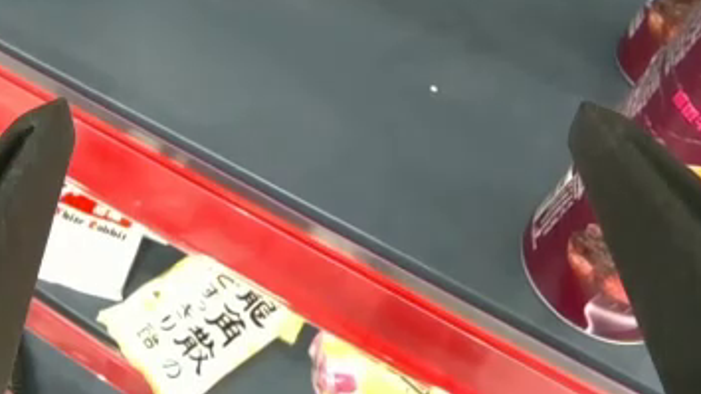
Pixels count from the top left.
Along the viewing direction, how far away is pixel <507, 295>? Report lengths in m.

0.266

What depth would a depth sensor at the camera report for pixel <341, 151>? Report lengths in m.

0.291

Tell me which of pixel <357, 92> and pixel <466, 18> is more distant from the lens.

pixel <466, 18>

